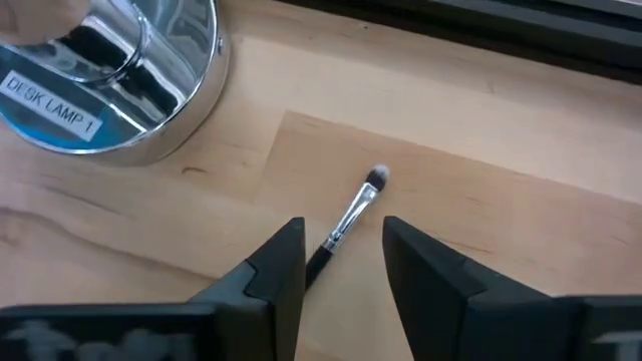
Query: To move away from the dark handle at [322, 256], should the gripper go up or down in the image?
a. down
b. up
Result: b.
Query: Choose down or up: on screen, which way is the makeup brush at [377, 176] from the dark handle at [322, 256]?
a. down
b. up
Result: b.
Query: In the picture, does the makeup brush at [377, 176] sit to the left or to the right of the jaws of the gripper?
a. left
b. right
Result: b.
